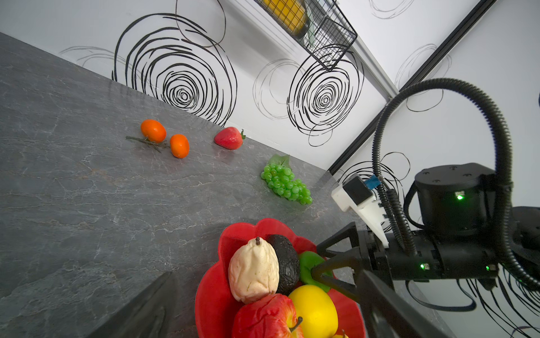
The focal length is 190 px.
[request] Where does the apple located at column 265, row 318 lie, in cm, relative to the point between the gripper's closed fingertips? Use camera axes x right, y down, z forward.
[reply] (-0.2, 8.6, 9.4)
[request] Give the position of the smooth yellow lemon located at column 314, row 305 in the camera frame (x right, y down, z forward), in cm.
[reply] (5.8, 15.9, 23.9)
